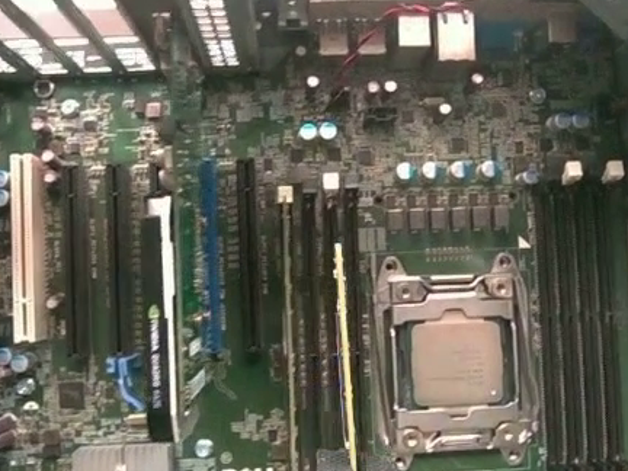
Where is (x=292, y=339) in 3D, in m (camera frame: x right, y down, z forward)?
(-0.010, 0.050, 0.273)

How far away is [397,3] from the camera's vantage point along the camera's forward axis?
25.6 cm

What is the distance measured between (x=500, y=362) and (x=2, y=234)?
24.4 centimetres

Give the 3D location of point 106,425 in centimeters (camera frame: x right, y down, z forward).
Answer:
(-9.8, 9.0, 26.9)

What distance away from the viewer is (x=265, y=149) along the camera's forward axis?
28.2cm

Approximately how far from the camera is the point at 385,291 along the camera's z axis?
27.7 centimetres

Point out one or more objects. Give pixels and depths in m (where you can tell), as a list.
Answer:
- socket (452, 362): 0.269 m
- ram (346, 381)

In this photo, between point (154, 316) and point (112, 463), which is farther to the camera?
point (112, 463)

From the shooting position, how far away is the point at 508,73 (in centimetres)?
28.9

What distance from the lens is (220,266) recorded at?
10.86 inches

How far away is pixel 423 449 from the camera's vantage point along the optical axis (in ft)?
0.879

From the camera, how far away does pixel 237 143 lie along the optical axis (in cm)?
28.2

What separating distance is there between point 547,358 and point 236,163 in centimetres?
17.6

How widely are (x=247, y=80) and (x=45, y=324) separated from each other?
15.1 centimetres

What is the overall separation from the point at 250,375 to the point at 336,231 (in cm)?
8.0

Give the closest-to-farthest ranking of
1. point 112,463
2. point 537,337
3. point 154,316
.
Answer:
point 154,316, point 112,463, point 537,337

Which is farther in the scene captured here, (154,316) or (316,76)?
(316,76)

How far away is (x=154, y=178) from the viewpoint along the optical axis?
0.270 m
